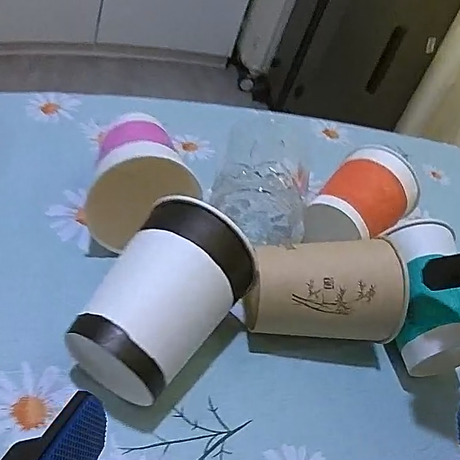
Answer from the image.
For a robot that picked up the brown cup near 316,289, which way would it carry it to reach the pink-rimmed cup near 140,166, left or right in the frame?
left
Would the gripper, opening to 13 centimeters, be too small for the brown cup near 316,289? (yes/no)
no
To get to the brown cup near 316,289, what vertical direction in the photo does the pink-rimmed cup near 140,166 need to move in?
down
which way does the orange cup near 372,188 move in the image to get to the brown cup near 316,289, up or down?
down
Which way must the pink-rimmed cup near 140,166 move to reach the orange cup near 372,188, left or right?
right
